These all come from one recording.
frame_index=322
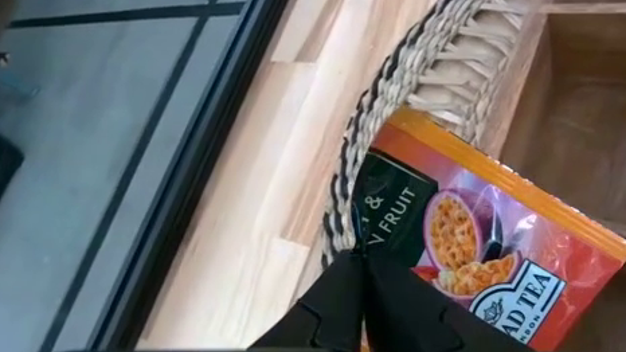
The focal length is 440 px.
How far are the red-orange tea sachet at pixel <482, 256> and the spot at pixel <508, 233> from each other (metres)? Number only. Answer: 0.008
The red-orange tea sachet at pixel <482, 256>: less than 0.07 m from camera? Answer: No.
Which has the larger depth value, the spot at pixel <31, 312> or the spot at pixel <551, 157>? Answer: spot at pixel <31, 312>
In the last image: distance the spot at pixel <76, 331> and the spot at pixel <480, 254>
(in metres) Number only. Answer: 1.795
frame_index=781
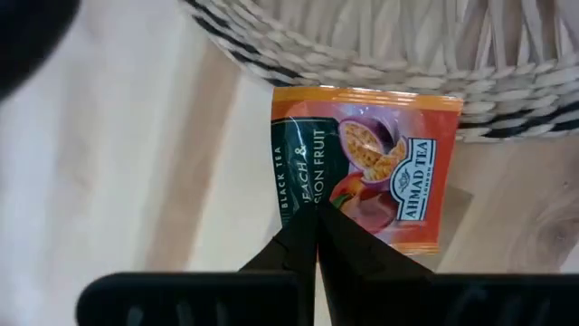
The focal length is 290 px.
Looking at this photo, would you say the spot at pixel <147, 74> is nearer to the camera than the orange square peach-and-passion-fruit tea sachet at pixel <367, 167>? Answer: No.
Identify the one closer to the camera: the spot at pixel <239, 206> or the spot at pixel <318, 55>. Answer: spot at pixel <318, 55>
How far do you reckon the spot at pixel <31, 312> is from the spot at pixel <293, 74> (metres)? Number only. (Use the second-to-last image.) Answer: 1.912
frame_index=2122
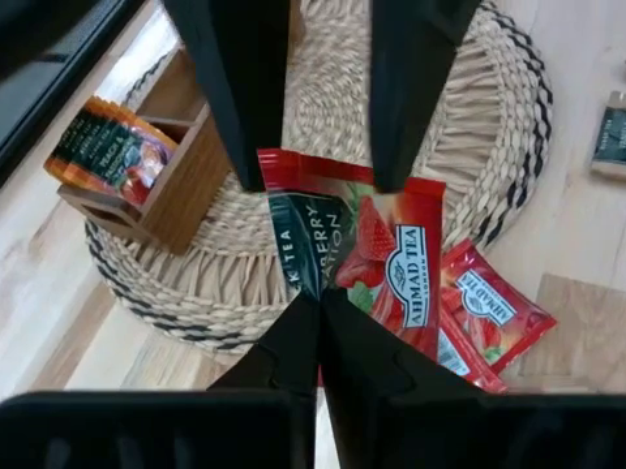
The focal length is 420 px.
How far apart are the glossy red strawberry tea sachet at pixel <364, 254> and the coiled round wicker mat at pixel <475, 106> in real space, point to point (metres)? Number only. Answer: 0.225
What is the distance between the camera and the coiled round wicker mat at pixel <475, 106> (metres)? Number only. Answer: 0.299
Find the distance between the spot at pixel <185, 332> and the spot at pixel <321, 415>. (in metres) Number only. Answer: 0.105
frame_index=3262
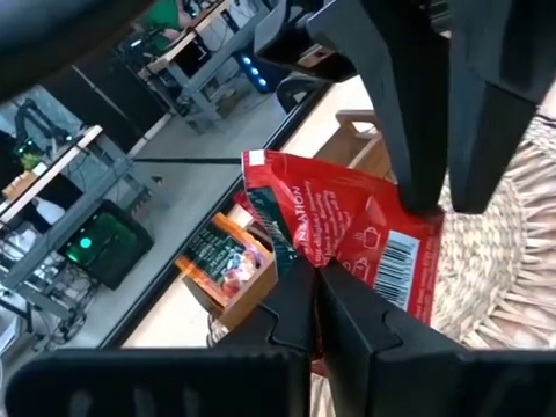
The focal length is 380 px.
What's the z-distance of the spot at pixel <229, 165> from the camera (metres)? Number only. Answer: 2.860
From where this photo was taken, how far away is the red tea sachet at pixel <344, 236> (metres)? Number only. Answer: 0.108
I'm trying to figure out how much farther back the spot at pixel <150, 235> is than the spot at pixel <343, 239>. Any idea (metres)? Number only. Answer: 2.739
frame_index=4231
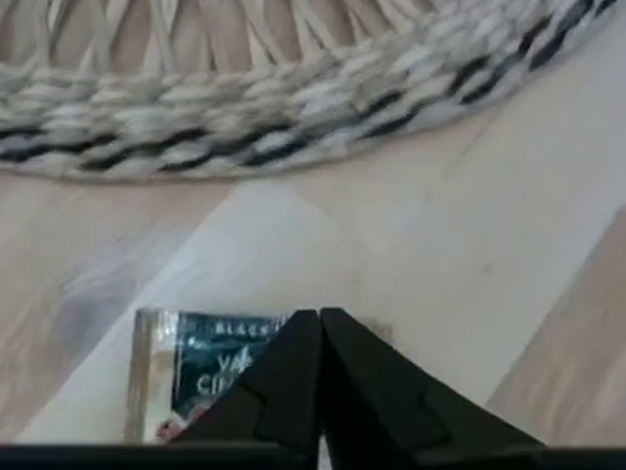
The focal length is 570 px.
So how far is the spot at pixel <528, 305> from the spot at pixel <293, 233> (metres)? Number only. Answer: 0.065
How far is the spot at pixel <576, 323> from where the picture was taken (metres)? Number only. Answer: 0.154
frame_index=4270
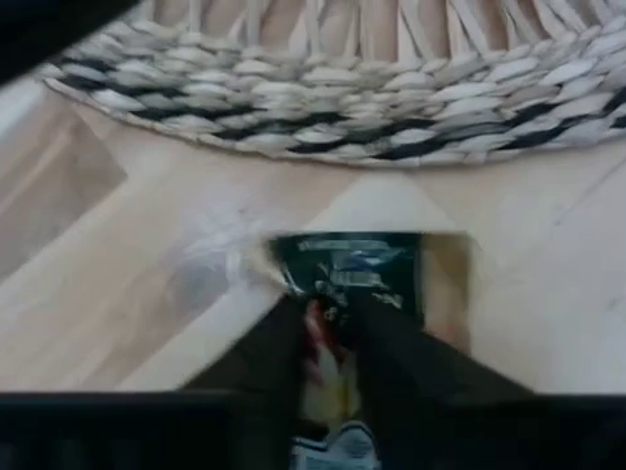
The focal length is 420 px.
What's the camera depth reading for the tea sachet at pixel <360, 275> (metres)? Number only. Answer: 0.090
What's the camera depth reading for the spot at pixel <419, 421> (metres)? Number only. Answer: 0.064
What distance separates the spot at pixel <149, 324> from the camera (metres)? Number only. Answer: 0.090
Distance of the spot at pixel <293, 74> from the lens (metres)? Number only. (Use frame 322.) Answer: 0.295
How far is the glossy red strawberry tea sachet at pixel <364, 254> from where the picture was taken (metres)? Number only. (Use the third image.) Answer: 0.119
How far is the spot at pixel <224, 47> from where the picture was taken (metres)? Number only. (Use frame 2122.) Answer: 0.107
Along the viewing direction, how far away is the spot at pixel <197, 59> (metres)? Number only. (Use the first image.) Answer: 1.821
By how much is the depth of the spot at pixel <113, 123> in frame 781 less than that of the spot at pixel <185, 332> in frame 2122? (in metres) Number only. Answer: 0.079
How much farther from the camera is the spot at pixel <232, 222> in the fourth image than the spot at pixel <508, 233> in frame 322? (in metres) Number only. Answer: 0.254
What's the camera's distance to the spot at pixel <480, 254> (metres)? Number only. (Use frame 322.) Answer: 0.105
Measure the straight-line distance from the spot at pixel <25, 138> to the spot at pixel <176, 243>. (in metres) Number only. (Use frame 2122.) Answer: 0.274
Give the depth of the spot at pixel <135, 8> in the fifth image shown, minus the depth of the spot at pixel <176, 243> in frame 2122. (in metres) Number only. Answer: -0.133
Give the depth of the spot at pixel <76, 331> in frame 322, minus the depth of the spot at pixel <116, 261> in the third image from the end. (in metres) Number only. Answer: -1.059
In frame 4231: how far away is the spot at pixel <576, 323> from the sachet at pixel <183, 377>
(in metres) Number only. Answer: 0.104
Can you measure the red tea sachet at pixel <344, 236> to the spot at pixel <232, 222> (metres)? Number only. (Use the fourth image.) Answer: 0.259
